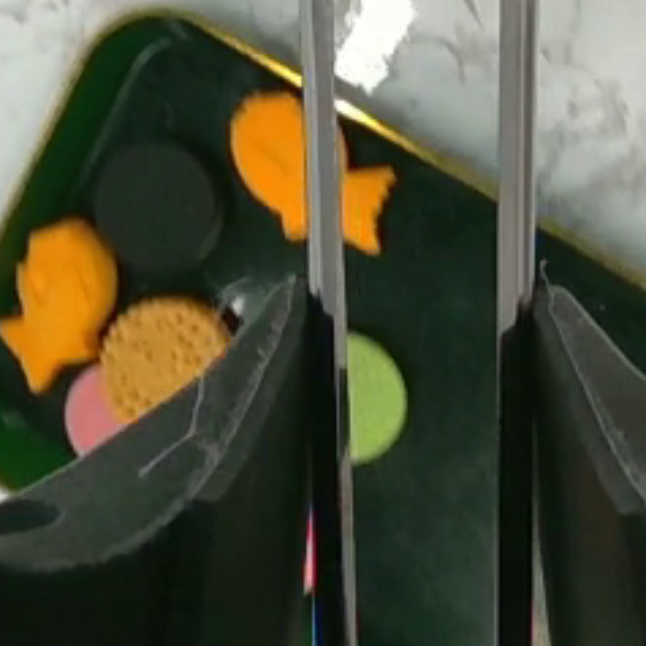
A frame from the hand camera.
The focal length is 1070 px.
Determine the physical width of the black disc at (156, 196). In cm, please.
4.6 cm
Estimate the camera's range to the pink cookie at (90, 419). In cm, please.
37.7 cm
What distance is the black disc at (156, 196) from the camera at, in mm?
361 mm
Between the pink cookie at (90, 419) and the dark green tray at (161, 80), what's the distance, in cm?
12.3 cm
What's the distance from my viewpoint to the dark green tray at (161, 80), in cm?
37.0 cm
